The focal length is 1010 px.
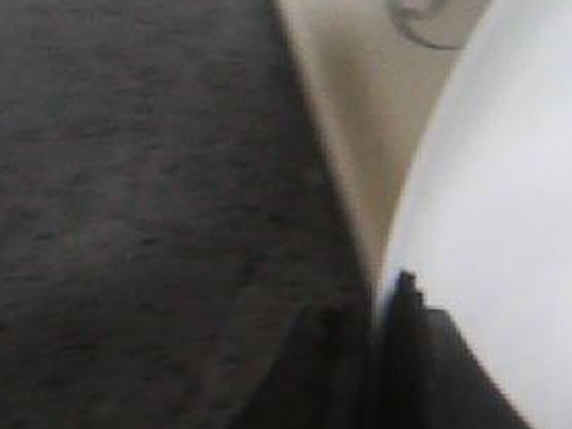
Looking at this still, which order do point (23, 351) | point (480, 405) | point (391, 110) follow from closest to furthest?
point (480, 405) < point (23, 351) < point (391, 110)

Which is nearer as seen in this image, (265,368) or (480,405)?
(480,405)

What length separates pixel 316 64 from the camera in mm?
225

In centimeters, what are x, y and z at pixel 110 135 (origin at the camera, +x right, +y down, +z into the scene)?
(-3.7, -1.7, 22.0)

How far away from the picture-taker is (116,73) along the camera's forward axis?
8.78 inches

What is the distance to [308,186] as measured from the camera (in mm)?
223

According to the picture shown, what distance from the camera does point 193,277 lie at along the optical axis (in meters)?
0.215

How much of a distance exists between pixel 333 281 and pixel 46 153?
0.216 ft

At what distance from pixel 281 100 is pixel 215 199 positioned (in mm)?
28

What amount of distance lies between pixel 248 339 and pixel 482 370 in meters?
0.114

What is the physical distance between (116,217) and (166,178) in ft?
0.043

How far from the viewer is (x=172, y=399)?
209mm

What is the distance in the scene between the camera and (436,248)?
16.2 cm

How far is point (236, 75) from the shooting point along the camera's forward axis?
22.7cm

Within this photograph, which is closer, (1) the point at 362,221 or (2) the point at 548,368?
(2) the point at 548,368

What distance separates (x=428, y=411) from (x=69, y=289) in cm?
13.0

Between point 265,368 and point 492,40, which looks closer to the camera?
point 492,40

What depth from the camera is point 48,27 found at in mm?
223

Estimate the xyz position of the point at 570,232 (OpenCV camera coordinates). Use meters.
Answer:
(0.048, 0.003, 0.167)

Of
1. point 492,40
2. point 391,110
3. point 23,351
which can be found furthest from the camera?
point 391,110

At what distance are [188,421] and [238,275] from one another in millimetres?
31

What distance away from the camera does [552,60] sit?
0.538ft

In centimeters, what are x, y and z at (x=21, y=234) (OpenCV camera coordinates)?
(-5.3, 0.4, 21.2)
